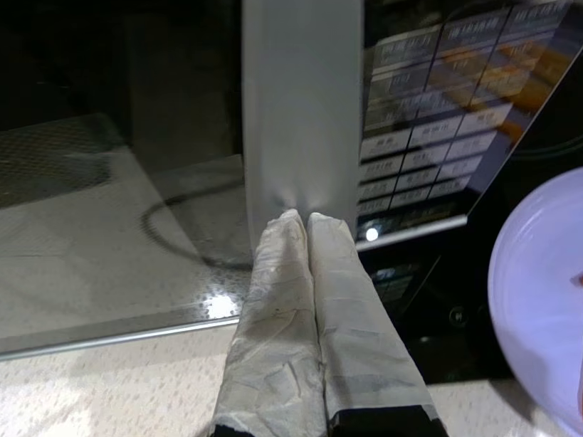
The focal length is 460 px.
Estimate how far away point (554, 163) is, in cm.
34.6
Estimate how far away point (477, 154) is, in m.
0.23
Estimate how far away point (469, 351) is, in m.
0.31
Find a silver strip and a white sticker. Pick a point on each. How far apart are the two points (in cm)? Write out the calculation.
Silver strip: at (456, 220), depth ≈ 30.5 cm
White sticker: at (469, 146), depth ≈ 22.2 cm
Difference across the image ≈ 4.1 cm
Depth difference = 30.5 − 22.2 = 8.3 cm
Total distance = √(difference across the image² + depth difference²) = √(4.1² + 8.3²) = 9.3 cm
